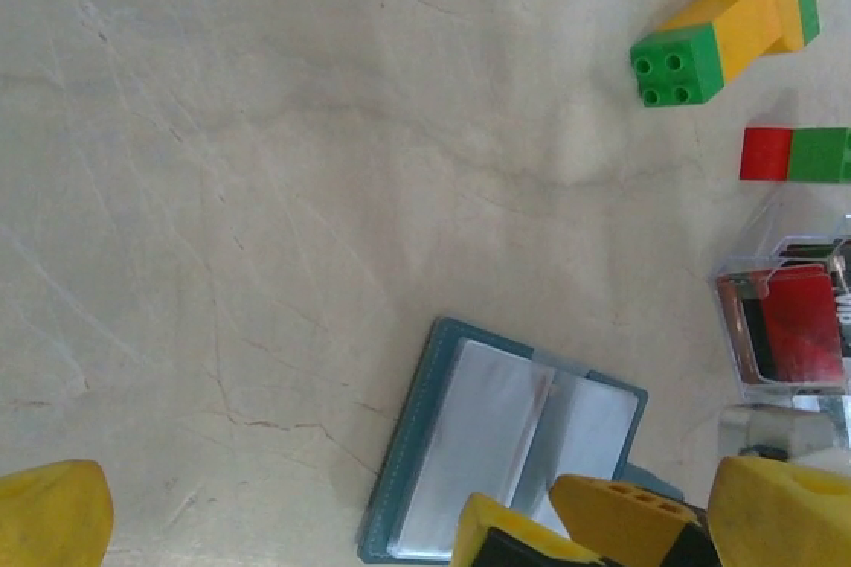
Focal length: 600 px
TCP correction for the yellow-and-green block seen at column 732, row 12	0.155 meters to the right, then 0.057 meters up
end effector to the yellow-and-green block seen at column 732, row 12 axial	0.234 meters
